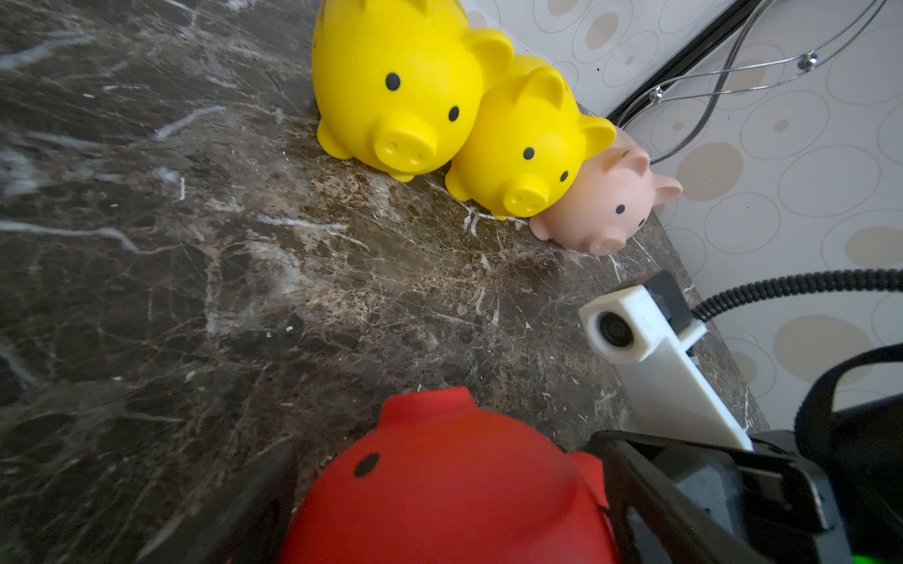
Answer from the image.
<question>What's the fingertip-to-target distance if the target is the red piggy bank located at (x=453, y=486)?</question>
<answer>1.8 cm</answer>
<question>left or right for the pale pink piggy bank located at (x=600, y=212)</question>
<answer>right</answer>
<question>Left or right of the gripper: the yellow pig located at (x=406, y=69)?</question>
<answer>left</answer>
<question>Distance the end effector must still advance to draw even with the yellow pig located at (x=406, y=69)?</question>
<answer>12.1 cm</answer>
<question>To point directly at the pale pink piggy bank located at (x=600, y=212), which way does the arm need to shift in the wrist camera view, upward or downward?</question>
<answer>up</answer>
<question>remaining TCP advance to the pale pink piggy bank located at (x=600, y=212)?</question>
<answer>19.9 cm</answer>
